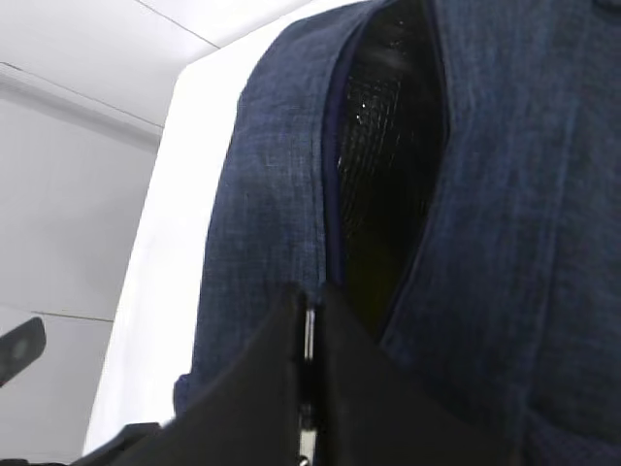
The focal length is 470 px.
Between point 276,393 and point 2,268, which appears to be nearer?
point 276,393

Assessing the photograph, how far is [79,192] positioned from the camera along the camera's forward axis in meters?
0.832

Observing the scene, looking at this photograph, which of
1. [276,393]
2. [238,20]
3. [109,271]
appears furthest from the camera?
[109,271]

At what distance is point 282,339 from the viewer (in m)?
0.089

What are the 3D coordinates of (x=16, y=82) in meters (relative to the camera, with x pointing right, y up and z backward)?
(-0.476, 0.215, -0.774)

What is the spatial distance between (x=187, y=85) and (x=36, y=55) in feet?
0.709

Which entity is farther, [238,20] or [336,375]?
[238,20]

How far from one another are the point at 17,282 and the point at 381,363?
0.848m

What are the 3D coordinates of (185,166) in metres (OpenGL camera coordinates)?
(-0.184, 0.071, -0.692)

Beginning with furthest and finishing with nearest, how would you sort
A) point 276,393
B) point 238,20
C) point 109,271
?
point 109,271, point 238,20, point 276,393

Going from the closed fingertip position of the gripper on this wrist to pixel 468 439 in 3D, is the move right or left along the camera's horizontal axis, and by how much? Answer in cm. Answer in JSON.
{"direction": "right", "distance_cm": 2.1}

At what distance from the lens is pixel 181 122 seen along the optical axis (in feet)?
2.427

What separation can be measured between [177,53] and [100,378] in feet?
1.853

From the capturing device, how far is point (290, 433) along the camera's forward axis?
62 millimetres

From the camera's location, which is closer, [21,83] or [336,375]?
[336,375]

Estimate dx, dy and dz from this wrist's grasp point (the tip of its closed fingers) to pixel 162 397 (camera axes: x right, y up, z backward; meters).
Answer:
(-0.187, -0.203, -0.480)

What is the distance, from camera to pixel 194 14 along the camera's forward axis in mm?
613

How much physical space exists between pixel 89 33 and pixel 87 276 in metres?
0.409

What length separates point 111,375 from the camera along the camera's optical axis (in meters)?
0.748

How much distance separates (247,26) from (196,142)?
173 mm

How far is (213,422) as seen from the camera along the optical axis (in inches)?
2.54

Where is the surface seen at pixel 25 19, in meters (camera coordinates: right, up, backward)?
(-0.378, 0.258, -0.632)

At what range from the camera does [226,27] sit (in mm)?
633

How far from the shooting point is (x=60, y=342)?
810mm

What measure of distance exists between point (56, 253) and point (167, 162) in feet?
0.847

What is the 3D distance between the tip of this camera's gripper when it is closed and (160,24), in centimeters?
61.6

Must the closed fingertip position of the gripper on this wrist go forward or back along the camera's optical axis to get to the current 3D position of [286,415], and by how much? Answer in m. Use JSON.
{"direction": "back", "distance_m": 0.054}
